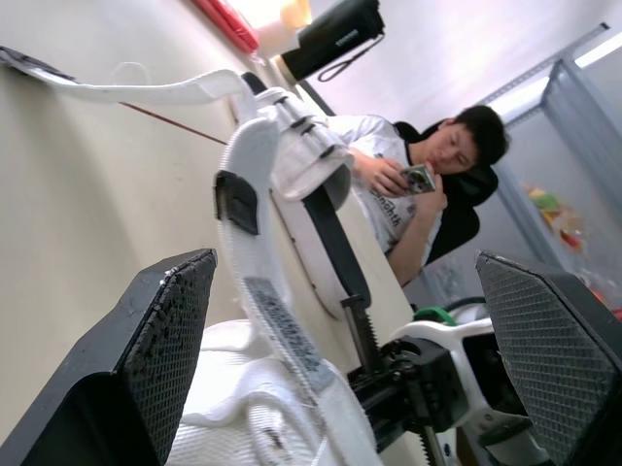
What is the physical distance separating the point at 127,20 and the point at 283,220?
0.635 ft

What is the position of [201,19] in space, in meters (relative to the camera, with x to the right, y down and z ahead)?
(-0.123, -0.240, 0.425)

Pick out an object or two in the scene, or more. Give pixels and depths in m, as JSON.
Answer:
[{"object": "person", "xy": [418, 185], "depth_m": 0.931}]

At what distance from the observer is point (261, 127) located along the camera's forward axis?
0.15m

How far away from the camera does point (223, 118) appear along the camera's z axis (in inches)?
13.30

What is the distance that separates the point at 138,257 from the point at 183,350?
0.11 meters

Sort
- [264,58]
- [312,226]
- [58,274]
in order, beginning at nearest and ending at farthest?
1. [58,274]
2. [312,226]
3. [264,58]

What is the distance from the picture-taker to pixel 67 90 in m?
0.17

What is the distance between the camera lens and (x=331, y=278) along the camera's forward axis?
0.33 metres

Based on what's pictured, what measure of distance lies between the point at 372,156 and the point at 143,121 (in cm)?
92.6

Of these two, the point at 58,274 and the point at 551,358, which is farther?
the point at 58,274

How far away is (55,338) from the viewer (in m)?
0.13

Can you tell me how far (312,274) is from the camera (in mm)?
334

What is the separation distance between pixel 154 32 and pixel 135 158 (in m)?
0.15

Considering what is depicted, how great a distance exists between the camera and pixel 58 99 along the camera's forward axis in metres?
0.18

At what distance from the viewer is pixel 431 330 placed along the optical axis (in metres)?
0.23

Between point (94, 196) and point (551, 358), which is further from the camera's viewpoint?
point (94, 196)

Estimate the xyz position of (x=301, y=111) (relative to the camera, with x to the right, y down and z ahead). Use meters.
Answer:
(-0.009, -0.112, 0.350)
